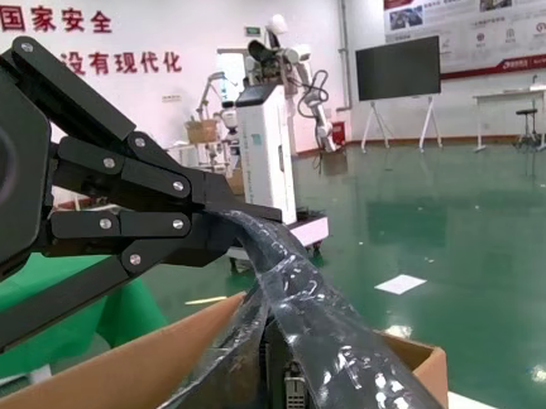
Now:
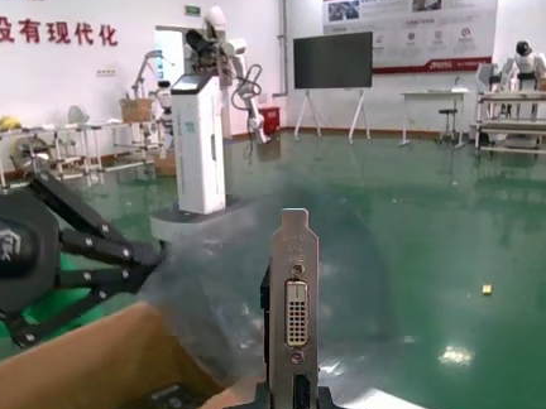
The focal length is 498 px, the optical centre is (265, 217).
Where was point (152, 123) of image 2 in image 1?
[217, 143]
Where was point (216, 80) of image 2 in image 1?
[281, 89]
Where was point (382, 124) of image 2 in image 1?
[454, 131]
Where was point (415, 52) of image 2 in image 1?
[485, 53]
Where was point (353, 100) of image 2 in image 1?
[421, 108]
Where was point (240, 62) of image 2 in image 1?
[305, 69]
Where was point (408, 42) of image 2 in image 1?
[478, 43]
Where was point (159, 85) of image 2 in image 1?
[223, 105]
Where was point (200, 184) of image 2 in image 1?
[269, 198]
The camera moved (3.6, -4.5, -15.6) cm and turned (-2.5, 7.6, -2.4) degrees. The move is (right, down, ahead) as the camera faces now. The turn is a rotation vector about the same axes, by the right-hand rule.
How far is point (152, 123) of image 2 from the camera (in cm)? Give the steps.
Same point in image 1: (217, 143)
Lens distortion: small
Corrected for the turn = (217, 143) rotated by (2.5, -7.6, 2.4) degrees = (152, 115)
Shift in y = 115 - 123 = -8 px, too small to triangulate
Depth by eye ~ 587.0 cm
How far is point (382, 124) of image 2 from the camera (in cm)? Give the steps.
Same point in image 1: (454, 131)
Lens distortion: small
Corrected for the turn = (454, 131) rotated by (2.5, -7.6, 2.4) degrees = (387, 119)
Shift in x = 387 - 382 = 5 px, too small to triangulate
Depth by eye ~ 722.0 cm
